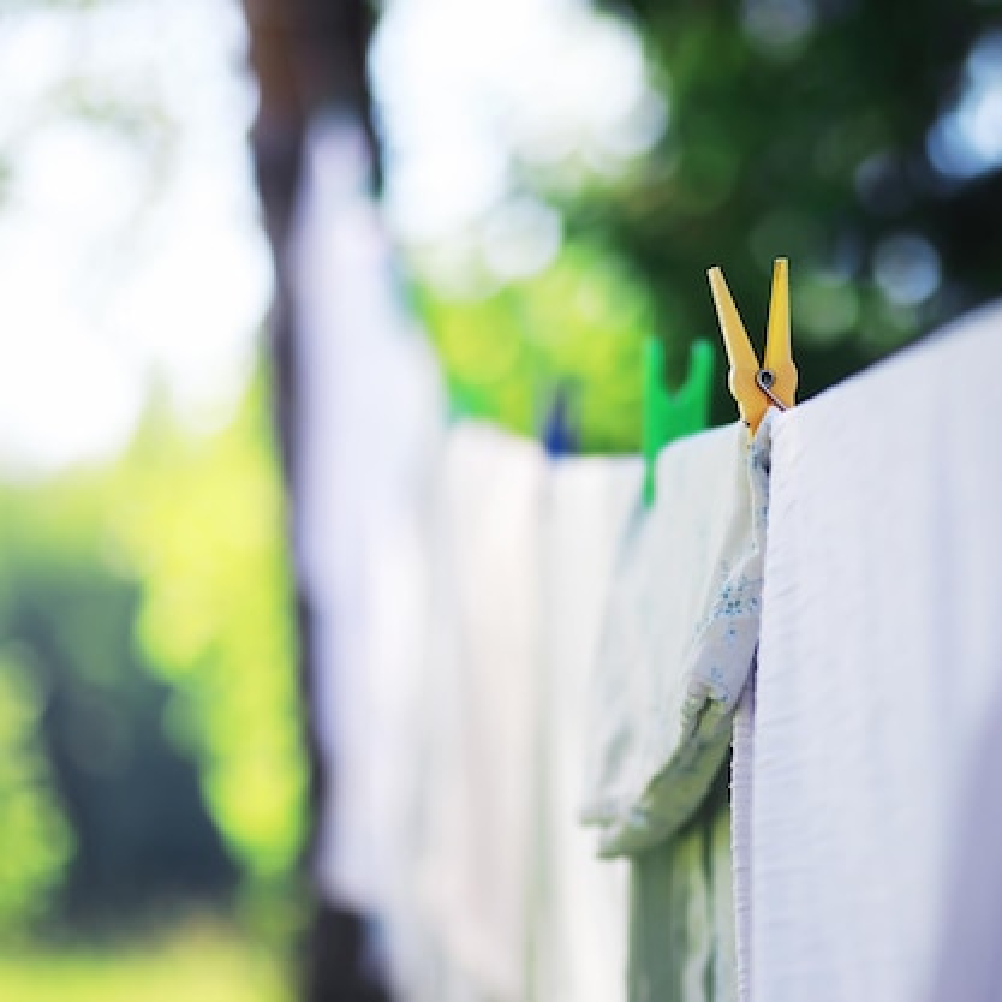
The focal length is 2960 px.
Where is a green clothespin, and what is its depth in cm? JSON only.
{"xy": [674, 404], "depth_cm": 119.9}
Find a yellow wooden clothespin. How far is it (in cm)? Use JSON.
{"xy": [746, 361], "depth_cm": 109.0}
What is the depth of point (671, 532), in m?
1.15
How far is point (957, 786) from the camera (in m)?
0.96
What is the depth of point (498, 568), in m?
1.44
